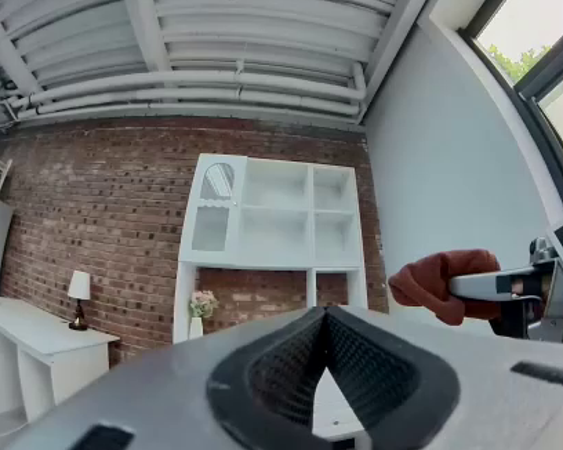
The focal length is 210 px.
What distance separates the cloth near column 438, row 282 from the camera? 20.1 cm
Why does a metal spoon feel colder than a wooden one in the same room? Metal conducts heat away from your hand faster than wood does.
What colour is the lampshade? White
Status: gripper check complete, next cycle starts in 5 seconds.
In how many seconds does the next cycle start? The next cycle starts in 5 seconds.
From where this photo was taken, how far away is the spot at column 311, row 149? 172.9 cm
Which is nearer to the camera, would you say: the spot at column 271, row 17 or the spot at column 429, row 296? the spot at column 429, row 296
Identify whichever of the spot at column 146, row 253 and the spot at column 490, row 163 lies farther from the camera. the spot at column 146, row 253
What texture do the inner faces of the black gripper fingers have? They have a fine, grid-like texture.
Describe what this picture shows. A gripper camera looks across a room with a brick wall, white furniture and a small lamp, while another gripper on the right holds a piece of cloth.
